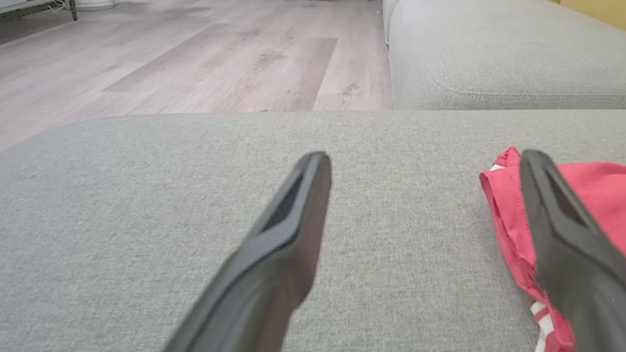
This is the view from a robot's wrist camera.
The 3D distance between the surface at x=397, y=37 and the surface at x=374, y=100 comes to 14.4in.
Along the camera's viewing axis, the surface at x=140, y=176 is 15.5in out.
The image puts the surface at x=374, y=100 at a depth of 63.4in.
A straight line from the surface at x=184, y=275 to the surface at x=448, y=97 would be 20.3in long.
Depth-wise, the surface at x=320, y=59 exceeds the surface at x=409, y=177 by 67.8in.
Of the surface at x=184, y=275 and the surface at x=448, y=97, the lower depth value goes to the surface at x=184, y=275.
